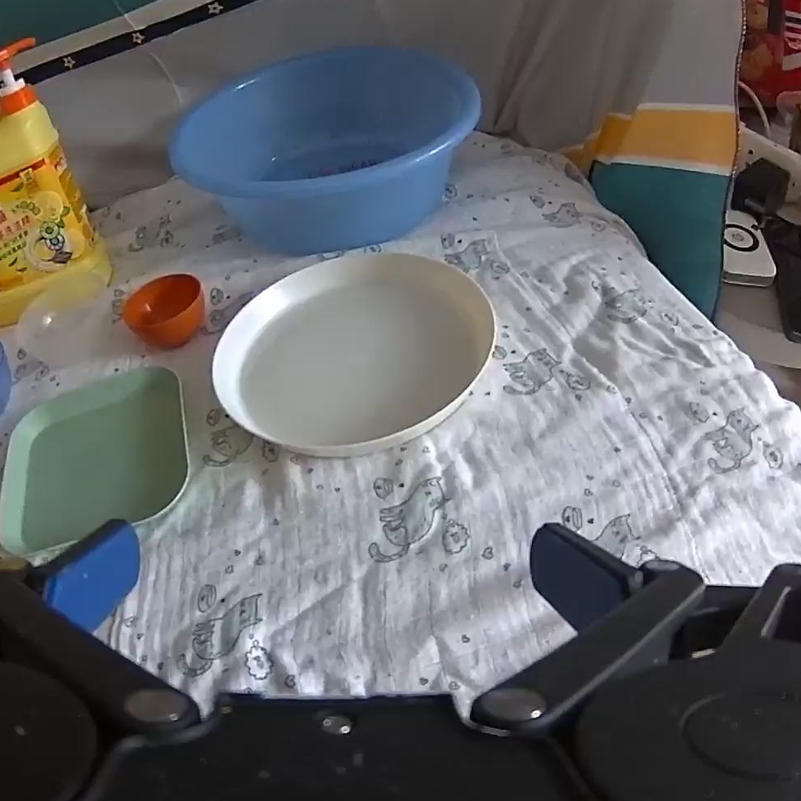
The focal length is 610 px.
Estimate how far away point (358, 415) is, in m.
0.375
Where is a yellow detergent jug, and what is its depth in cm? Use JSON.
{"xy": [3, 200], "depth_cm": 46.8}
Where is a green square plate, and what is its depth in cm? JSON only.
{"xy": [103, 451], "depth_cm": 39.9}
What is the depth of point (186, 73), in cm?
59.1
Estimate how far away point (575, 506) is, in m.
0.294
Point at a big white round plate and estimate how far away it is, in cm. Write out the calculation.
Pixel: (357, 351)
Endpoints: (219, 400), (492, 309)
Size in the image = sqrt((492 - 219)**2 + (400 - 309)**2) = 288 px
Actual size ~ 19.1 cm
Distance from the camera = focal length * actual size / size in the image = 610 * 19.1 / 288 = 40.5 cm
